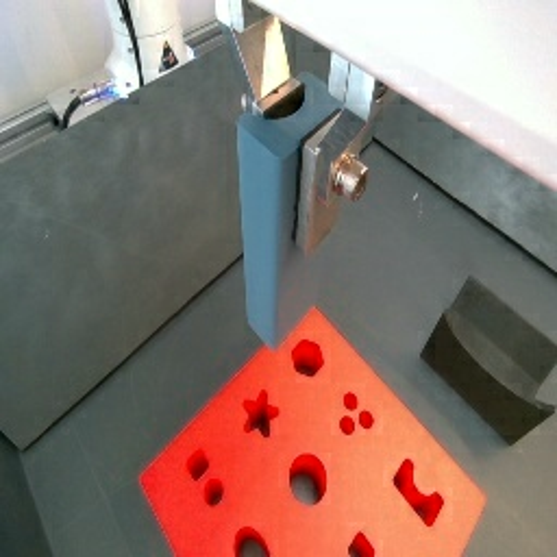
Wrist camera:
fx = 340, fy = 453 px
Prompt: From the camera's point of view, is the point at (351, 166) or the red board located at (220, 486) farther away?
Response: red board located at (220, 486)

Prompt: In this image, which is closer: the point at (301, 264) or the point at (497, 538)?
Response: point at (301, 264)

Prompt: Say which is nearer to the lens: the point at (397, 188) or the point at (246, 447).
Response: point at (246, 447)

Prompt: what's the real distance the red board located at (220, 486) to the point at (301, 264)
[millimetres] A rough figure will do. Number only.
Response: 224

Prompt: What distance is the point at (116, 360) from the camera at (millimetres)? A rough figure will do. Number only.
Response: 414

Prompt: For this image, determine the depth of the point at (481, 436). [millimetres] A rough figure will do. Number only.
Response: 383

